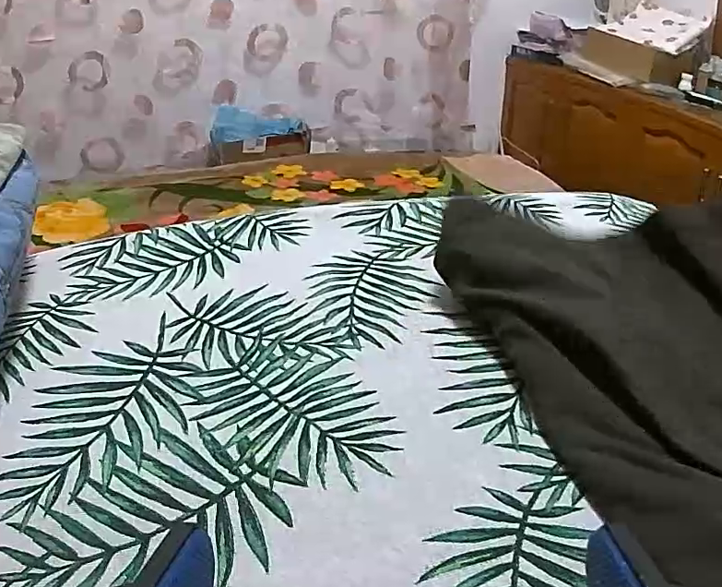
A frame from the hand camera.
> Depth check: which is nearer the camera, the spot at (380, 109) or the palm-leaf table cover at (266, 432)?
The palm-leaf table cover at (266, 432)
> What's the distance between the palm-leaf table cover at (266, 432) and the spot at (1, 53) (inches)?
80 inches
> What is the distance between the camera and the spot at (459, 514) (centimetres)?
19 centimetres
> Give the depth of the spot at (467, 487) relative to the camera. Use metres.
0.21 metres
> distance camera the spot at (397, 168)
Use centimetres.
141 centimetres
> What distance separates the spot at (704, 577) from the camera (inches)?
6 inches
